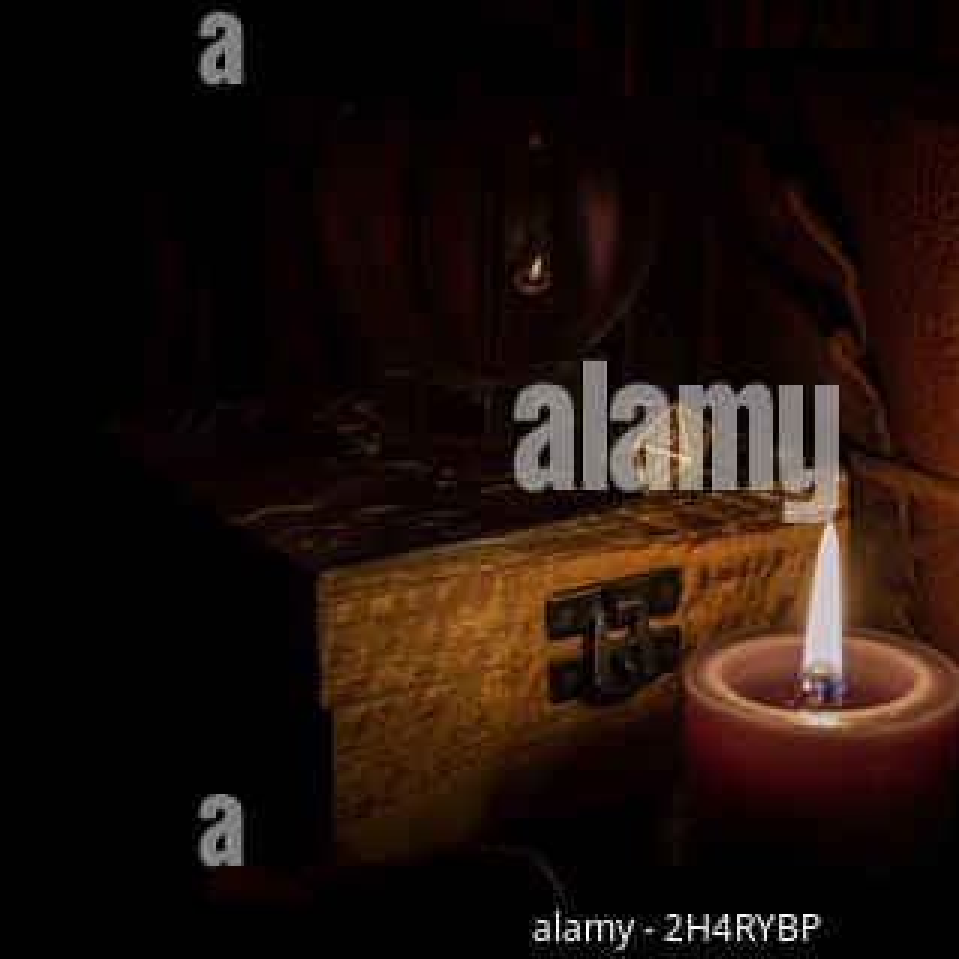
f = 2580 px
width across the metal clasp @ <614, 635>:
1.2in.
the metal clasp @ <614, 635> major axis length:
1.8in.
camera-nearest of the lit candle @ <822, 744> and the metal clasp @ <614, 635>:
The lit candle.
